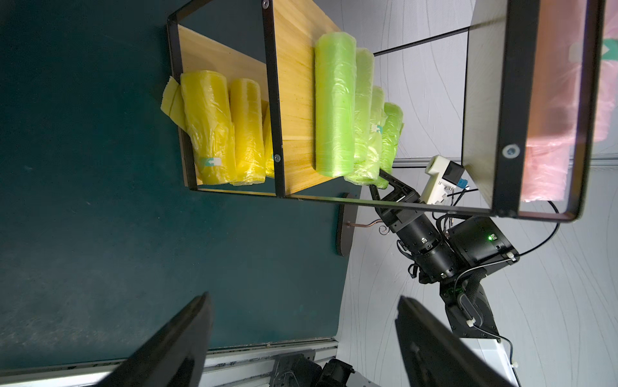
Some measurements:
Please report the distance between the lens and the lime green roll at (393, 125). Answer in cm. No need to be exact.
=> About 37 cm.
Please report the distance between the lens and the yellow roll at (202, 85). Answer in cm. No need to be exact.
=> About 25 cm.
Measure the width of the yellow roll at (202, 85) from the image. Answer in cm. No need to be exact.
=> About 5 cm across.
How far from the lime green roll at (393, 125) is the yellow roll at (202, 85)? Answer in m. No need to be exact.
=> Roughly 0.30 m.
